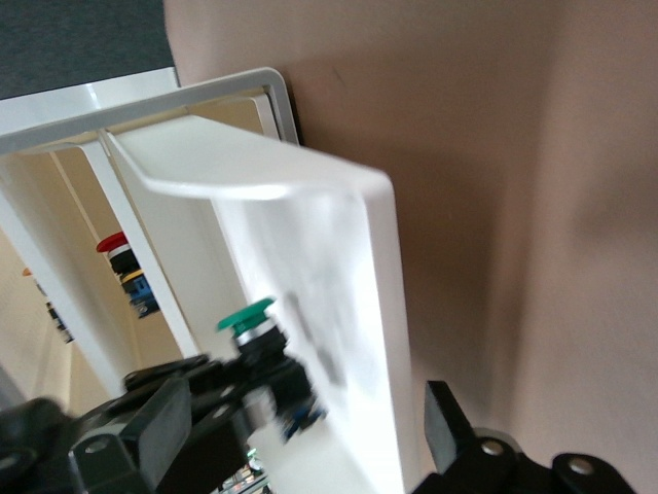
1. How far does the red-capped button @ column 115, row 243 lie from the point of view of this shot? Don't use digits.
thirty-five centimetres
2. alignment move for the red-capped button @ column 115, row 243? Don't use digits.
eighteen centimetres to the left / five centimetres up
